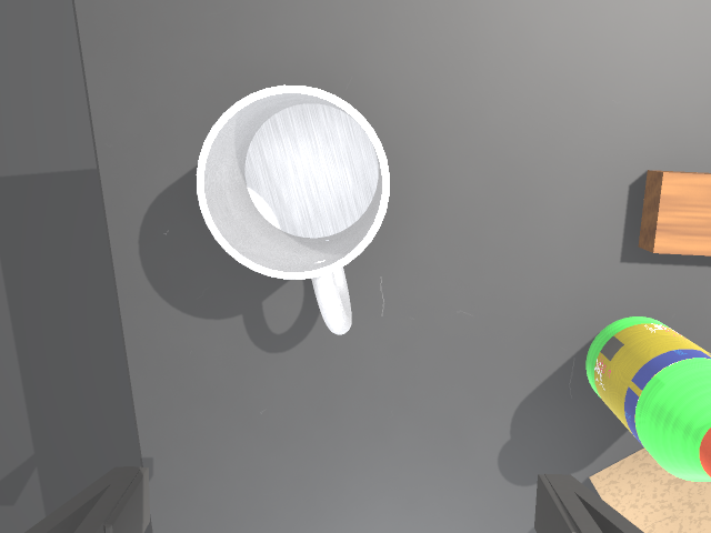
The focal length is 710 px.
What's the z-distance of the box @ (x=709, y=504) from the camera? Answer in inches.
=> 13.4 inches
depth of the surface at (x=56, y=328)
Answer in inches.
=> 52.5 inches
Say how far the mug @ (x=296, y=189) is from the box @ (x=709, y=504). Answer in inches.
=> 10.1 inches
Could you figure out which of the bottle @ (x=688, y=409) and the mug @ (x=296, y=189) is farther away?
=> the mug
What's the distance from my viewpoint to the surface at (x=37, y=178)? Answer in inches.
=> 50.5 inches
